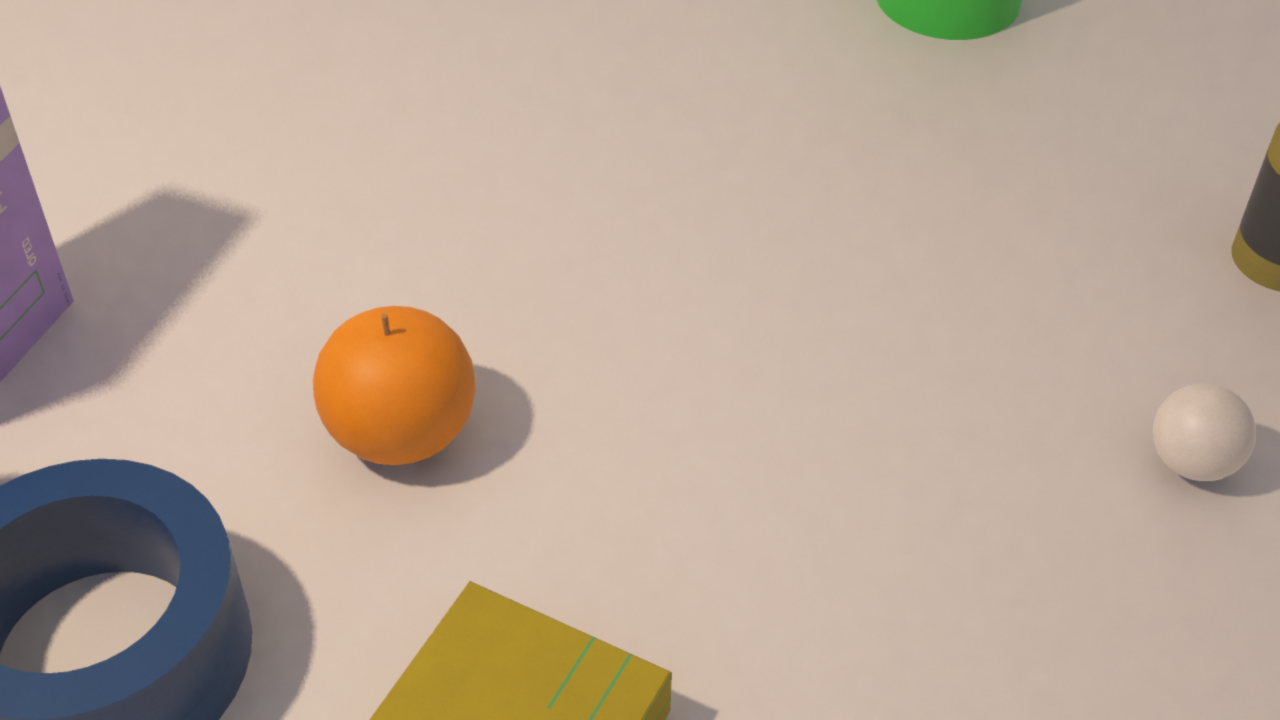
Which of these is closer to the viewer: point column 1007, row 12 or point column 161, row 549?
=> Point column 161, row 549
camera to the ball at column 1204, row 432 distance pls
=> 65.4 cm
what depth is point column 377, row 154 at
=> 81.7 cm
